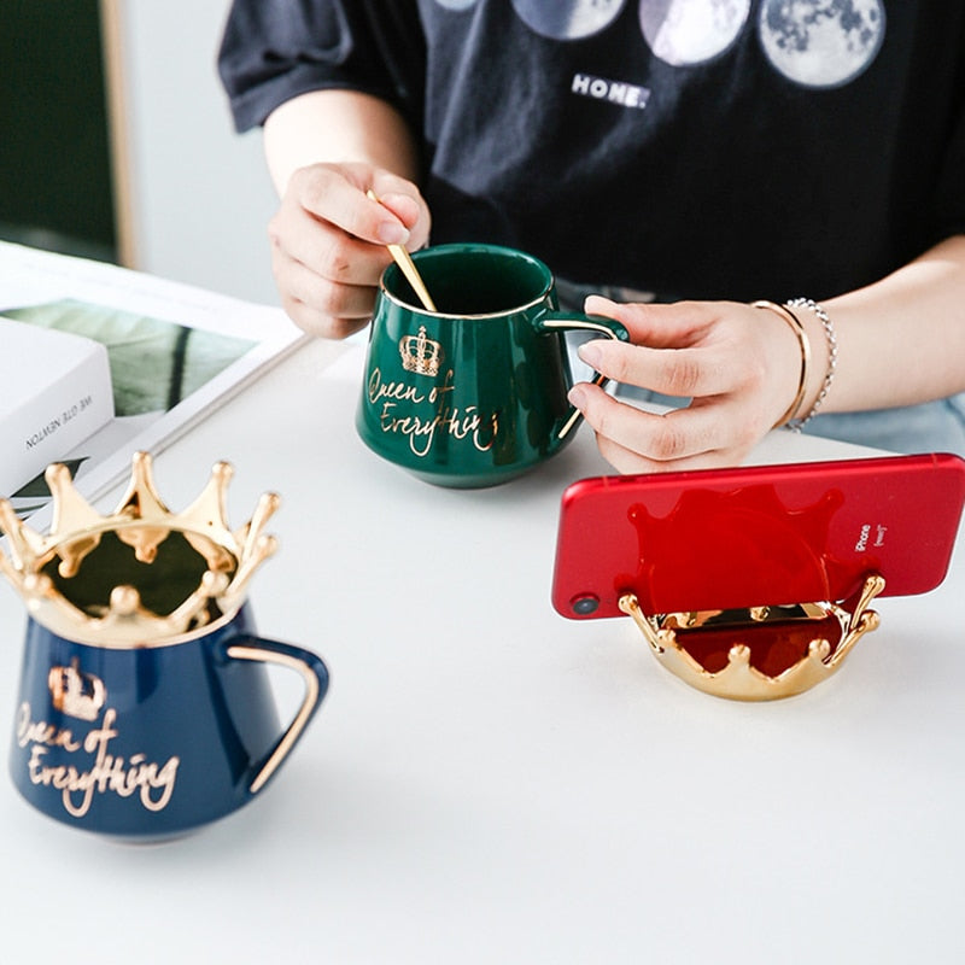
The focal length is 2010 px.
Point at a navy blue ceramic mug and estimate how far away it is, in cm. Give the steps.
Location: (155, 727)
Endpoints: (12, 752), (323, 696)
Size in the image = √((323 - 12)² + (752 - 696)²) = 316 px
Actual size ≈ 10.8 cm
Distance = focal length · actual size / size in the image = 2010 · 10.8 / 316 = 68.7 cm
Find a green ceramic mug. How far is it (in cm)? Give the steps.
Location: (472, 367)
Endpoints: (426, 480), (518, 251)
Size in the image = √((518 - 426)² + (480 - 251)²) = 247 px
Actual size ≈ 10.5 cm
Distance = focal length · actual size / size in the image = 2010 · 10.5 / 247 = 85.4 cm
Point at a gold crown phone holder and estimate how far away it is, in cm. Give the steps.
Location: (759, 643)
Endpoints: (653, 653), (877, 626)
Size in the image = √((877 - 653)² + (653 - 626)²) = 226 px
Actual size ≈ 8.9 cm
Distance = focal length · actual size / size in the image = 2010 · 8.9 / 226 = 79.2 cm
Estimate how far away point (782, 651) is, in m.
0.80
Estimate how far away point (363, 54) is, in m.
1.19
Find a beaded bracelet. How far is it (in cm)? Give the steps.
Location: (830, 357)
Endpoints: (799, 431), (819, 305)
Size in the image = √((819 - 799)² + (431 - 305)²) = 128 px
Actual size ≈ 6.0 cm
Distance = focal length · actual size / size in the image = 2010 · 6.0 / 128 = 94.2 cm
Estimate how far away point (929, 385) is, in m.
1.04
